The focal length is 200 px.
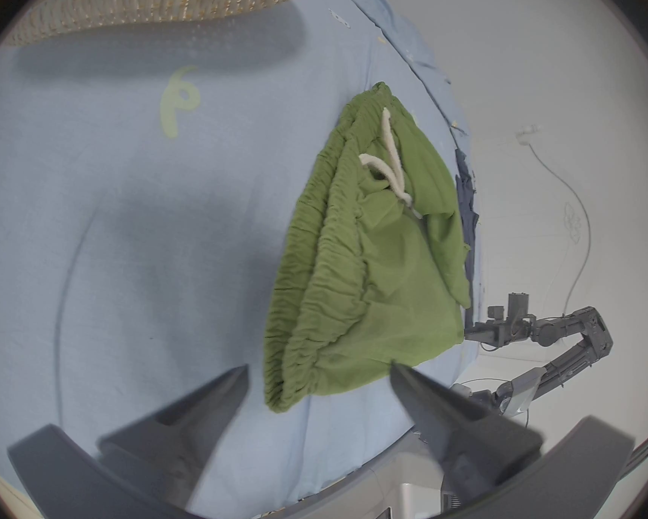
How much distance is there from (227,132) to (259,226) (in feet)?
0.189

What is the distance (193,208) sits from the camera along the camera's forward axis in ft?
0.261

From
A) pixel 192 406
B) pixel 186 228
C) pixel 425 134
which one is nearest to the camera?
pixel 192 406

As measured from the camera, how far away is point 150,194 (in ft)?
0.216

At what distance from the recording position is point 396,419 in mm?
200

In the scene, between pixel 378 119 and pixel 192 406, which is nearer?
pixel 192 406

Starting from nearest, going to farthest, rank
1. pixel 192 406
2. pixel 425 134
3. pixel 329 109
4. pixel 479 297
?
pixel 192 406
pixel 329 109
pixel 425 134
pixel 479 297

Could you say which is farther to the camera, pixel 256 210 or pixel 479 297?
pixel 479 297

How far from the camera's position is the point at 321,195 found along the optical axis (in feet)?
0.425

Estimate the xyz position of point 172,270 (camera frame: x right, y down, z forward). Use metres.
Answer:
(-0.066, 0.004, 0.072)

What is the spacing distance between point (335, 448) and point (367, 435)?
0.051m

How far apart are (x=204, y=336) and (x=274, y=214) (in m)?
0.075

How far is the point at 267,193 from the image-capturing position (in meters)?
0.108

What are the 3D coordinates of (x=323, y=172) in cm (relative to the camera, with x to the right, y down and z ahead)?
(0.0, -6.2, 13.3)

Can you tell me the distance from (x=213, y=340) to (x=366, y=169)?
0.518 ft

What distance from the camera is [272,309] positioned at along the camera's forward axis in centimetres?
10.1

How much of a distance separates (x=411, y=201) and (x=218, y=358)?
23.0cm

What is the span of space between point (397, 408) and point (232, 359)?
0.229 meters

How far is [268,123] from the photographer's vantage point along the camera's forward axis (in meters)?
0.109

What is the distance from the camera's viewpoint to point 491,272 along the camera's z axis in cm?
83.4

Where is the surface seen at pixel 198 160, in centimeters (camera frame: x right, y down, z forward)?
(-6.2, -5.0, 8.1)

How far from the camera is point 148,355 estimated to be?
60mm

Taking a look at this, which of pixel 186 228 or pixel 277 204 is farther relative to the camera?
pixel 277 204
